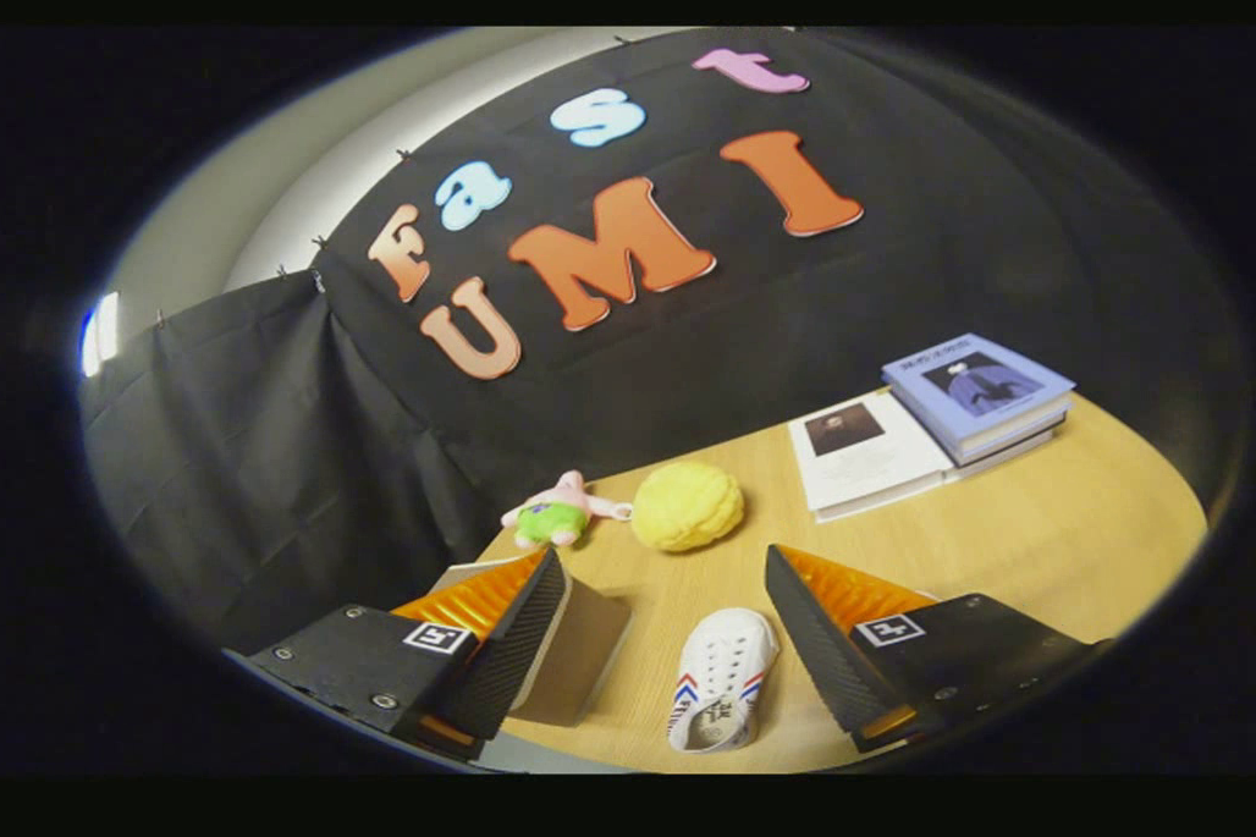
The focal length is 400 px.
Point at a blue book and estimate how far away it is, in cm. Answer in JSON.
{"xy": [985, 396], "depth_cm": 32.7}
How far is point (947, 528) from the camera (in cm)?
30.3
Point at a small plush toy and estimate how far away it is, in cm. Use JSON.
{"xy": [550, 518], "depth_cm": 61.9}
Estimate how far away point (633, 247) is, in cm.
72.2
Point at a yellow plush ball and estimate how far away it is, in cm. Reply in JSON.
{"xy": [686, 496], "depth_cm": 46.6}
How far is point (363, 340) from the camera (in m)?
0.94
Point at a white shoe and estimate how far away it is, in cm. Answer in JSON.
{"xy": [730, 649], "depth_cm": 26.9}
